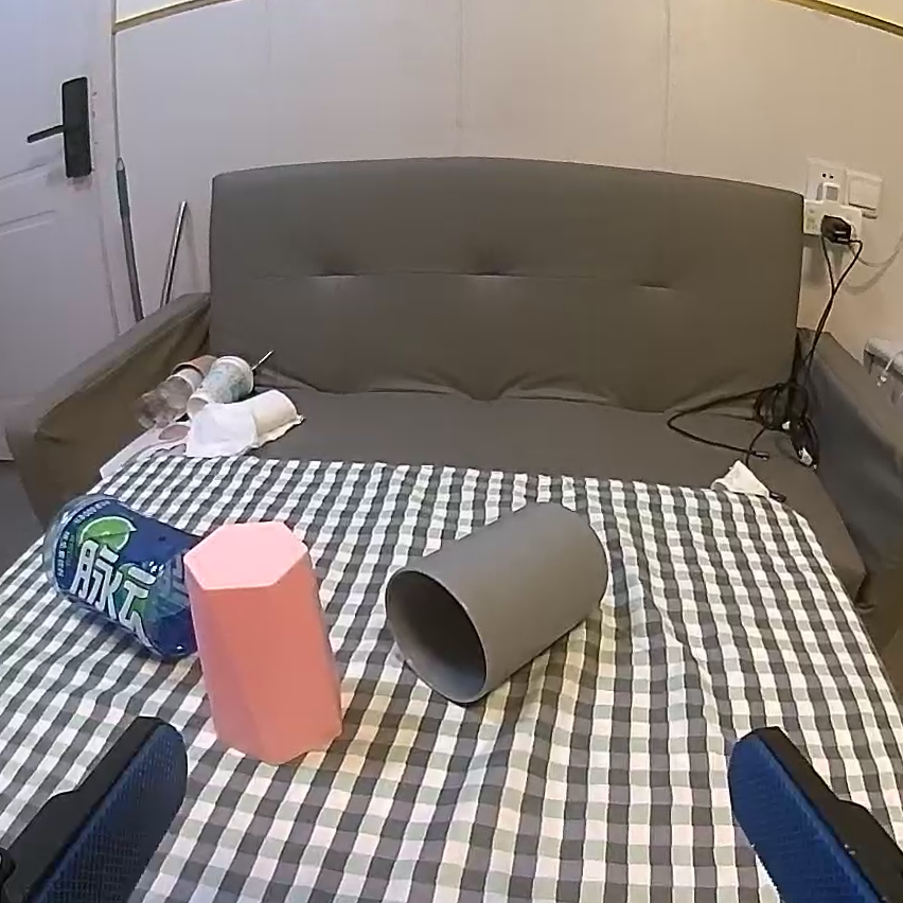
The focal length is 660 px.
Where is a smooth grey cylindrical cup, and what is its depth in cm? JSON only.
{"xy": [475, 607], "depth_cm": 28.2}
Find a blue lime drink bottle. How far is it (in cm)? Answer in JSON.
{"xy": [110, 559], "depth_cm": 31.1}
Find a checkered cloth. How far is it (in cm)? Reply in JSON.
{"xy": [523, 889], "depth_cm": 22.9}
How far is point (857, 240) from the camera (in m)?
1.000
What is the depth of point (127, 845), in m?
0.080
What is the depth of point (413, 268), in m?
1.141
